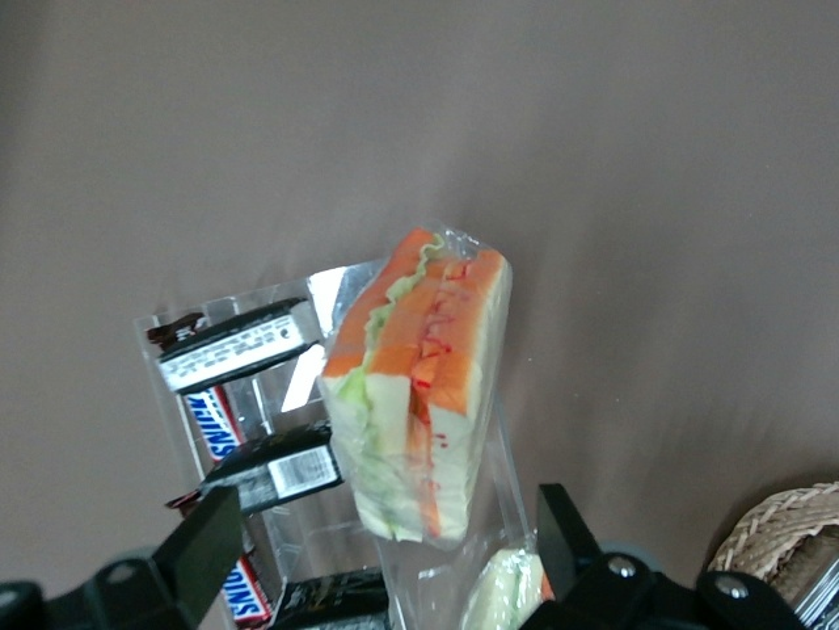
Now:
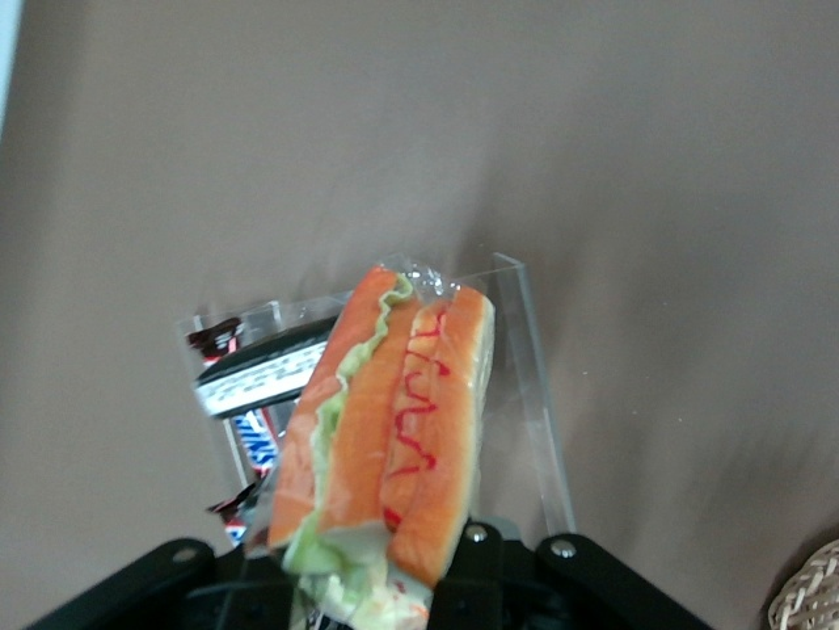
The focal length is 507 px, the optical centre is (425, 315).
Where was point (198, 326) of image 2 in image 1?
[157, 323]
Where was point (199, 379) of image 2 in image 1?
[161, 357]
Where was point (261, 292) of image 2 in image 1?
[220, 290]
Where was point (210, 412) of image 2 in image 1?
[173, 388]
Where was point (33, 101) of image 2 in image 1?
out of view
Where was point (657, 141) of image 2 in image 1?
[584, 145]
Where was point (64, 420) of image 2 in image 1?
[14, 426]
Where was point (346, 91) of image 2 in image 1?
[301, 100]
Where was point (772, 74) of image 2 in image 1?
[678, 88]
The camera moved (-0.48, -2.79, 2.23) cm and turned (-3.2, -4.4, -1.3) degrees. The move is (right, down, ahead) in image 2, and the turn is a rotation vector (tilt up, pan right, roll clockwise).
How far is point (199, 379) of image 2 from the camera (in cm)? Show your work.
Match in image 1: (161, 357)
Lens distortion: small
Corrected for the turn = (161, 357) rotated by (3.2, 4.4, 1.3) degrees = (209, 322)
Parallax in y = 322 - 379 = -57 px
Pixels from centre = 322 - 315 = 7 px
Depth = (focal length * move down - pixels from centre * move ahead) / parallax = (507 * (-2.79) - 7 * 2.23) / (-57) = (-1414.53 - 15.61) / (-57) = -1430.14 / (-57) = 25.1 cm
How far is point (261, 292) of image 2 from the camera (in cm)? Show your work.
Match in image 1: (220, 290)
Lens distortion: small
Corrected for the turn = (220, 290) rotated by (3.2, 4.4, 1.3) degrees = (264, 258)
Parallax in y = 258 - 292 = -34 px
Pixels from centre = 258 - 315 = -57 px
Depth = (focal length * move down - pixels from centre * move ahead) / parallax = (507 * (-2.79) - (-57) * 2.23) / (-34) = (-1414.53 - (-127.11)) / (-34) = -1287.42 / (-34) = 37.9 cm
